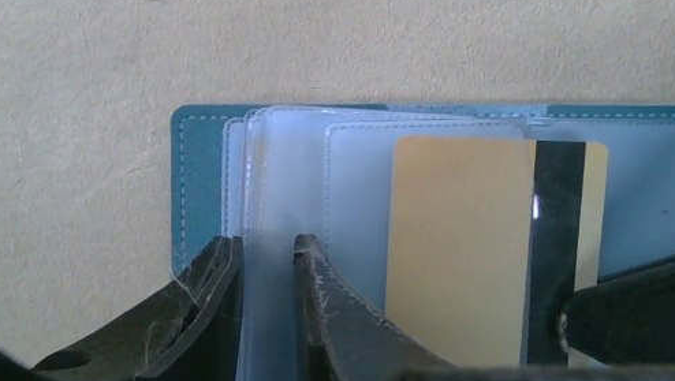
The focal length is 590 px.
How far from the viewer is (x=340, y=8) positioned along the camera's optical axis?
15.8 cm

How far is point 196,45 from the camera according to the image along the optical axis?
157 mm

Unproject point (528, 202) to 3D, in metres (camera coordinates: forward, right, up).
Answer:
(0.155, 0.049, -0.003)

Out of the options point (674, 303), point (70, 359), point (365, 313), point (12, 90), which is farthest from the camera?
point (12, 90)

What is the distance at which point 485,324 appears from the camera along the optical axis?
0.157m

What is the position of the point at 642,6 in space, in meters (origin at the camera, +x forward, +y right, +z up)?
(0.162, 0.083, 0.050)

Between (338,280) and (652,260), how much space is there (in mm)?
99

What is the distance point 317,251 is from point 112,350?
0.199ft

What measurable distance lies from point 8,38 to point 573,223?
160 mm

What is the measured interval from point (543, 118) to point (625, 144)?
23 millimetres

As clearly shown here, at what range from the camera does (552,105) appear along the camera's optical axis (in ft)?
0.536

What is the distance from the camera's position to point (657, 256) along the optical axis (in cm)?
16.4

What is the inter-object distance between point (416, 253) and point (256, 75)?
0.210 ft

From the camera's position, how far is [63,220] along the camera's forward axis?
16.0 cm

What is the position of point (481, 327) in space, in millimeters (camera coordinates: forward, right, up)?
(157, 37, -35)

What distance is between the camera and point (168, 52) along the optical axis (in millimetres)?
157

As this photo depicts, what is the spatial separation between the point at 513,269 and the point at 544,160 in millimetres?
29

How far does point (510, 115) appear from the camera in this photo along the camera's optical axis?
6.39 inches

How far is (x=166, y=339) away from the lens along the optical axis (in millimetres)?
81

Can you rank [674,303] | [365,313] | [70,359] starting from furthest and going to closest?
[674,303]
[365,313]
[70,359]

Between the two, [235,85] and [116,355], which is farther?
[235,85]

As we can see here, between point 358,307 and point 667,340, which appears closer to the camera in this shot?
point 358,307

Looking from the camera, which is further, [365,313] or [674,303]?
[674,303]
